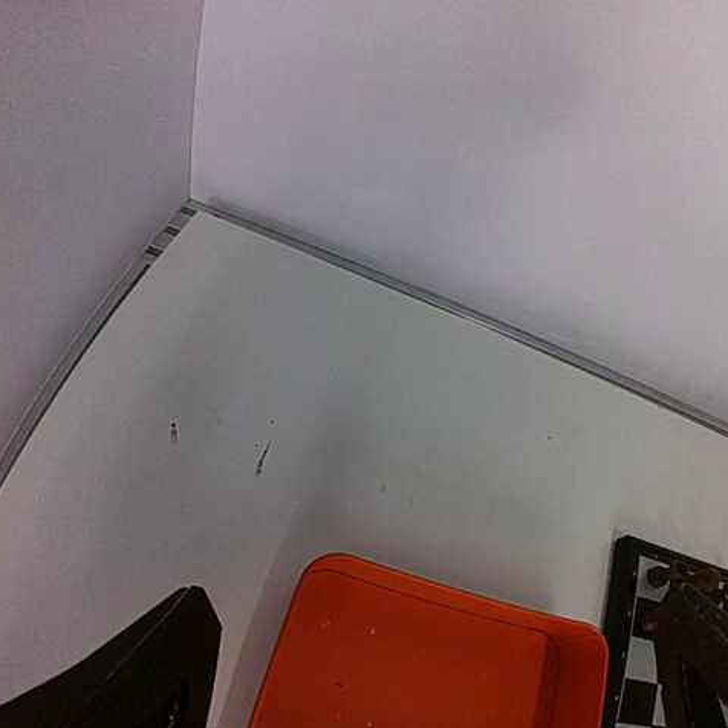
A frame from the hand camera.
The off-center distance of the board near <635, 707> from the gripper centerline is 139mm right.
Pointing the fingers straight at the orange tray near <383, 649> calls for a shift of 32mm left and 190mm down.
From the hand camera's perspective, the board near <635, 707> is offset from the gripper centerline by 255mm down.
The remaining forward travel before the fingers are even with the board near <635, 707> is 96mm.
In the pointing direction, the distance still to close between the jaws and the orange tray is 117mm.
